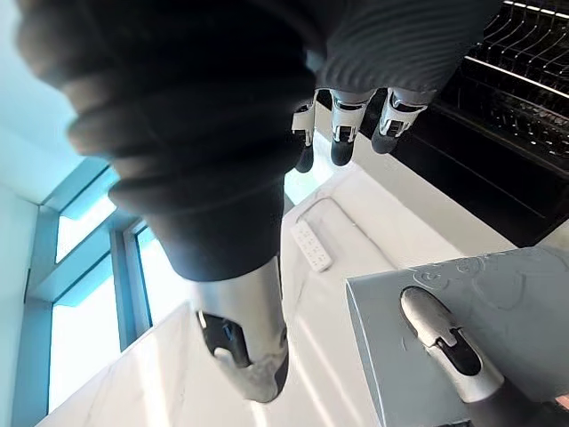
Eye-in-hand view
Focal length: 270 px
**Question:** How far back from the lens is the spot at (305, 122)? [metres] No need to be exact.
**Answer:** 0.15 m

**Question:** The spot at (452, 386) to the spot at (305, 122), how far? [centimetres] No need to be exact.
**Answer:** 14 cm

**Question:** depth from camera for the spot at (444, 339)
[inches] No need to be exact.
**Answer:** 4 in

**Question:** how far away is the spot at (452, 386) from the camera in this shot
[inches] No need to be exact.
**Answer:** 4 in

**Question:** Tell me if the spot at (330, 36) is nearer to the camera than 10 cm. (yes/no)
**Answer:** yes

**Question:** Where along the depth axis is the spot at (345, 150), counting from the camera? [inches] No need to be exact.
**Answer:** 8 in

